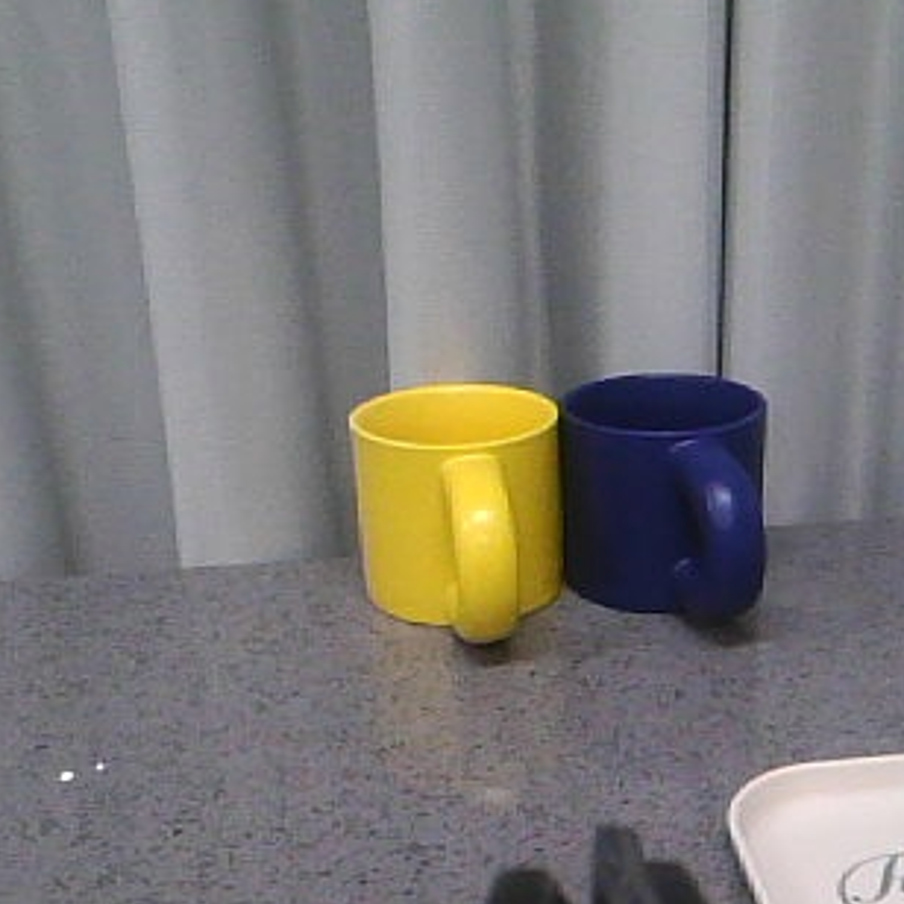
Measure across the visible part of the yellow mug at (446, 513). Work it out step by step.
Real size ≈ 8.4 cm
Edges: (359, 517), (559, 509)
Size in pixels = √((559 - 359)² + (517 - 509)²) = 200 px
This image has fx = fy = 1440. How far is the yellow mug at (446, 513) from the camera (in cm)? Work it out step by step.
Distance = focal length × real size / size in pixels = 1440 × 8.4 / 200 = 60.5 cm
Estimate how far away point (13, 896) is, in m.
0.441
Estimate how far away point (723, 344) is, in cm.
66.2
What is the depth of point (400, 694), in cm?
55.2
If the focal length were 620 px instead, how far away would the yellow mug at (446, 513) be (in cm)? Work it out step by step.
Distance = focal length × real size / size in pixels = 620 × 8.4 / 200 = 26.0 cm
